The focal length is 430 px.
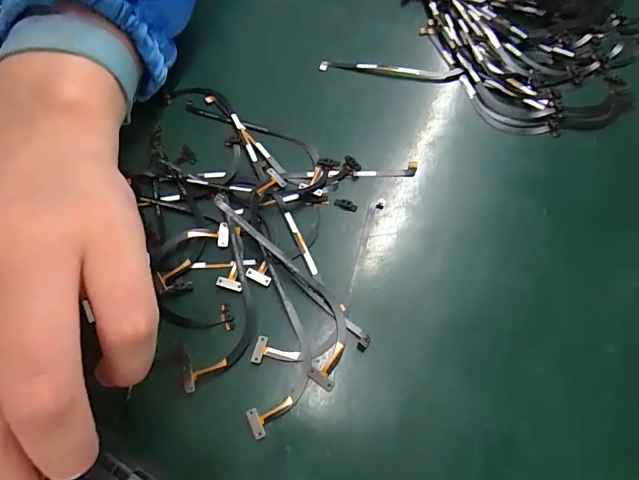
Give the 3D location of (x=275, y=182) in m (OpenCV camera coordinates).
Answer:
(-0.020, -0.026, 0.192)

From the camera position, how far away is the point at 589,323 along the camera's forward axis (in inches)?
6.63

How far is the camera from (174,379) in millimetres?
160

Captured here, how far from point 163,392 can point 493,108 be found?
198mm

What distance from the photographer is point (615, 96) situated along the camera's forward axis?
21.5cm

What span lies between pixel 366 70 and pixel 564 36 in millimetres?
105

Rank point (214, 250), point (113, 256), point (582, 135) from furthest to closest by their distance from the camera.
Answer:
1. point (582, 135)
2. point (214, 250)
3. point (113, 256)

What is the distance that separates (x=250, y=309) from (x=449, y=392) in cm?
8.3

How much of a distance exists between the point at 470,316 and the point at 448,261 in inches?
0.96

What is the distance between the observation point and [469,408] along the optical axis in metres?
0.16

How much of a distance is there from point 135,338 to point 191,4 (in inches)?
6.56

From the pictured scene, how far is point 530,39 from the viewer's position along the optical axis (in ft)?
0.76

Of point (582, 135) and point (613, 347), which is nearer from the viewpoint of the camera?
point (613, 347)

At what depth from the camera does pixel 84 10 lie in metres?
0.17

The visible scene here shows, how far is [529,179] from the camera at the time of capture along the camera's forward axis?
0.20 metres

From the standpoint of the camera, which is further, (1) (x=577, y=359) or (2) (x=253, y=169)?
(2) (x=253, y=169)

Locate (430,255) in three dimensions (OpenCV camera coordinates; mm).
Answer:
(47, 7, 184)

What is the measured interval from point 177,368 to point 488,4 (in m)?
0.24

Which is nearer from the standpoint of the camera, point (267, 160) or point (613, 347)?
point (613, 347)

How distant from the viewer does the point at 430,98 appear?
0.744 ft

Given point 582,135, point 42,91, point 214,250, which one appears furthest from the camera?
point 582,135

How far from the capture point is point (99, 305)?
10.6 centimetres

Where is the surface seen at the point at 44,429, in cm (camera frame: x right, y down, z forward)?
(-6.2, 4.3, 9.2)
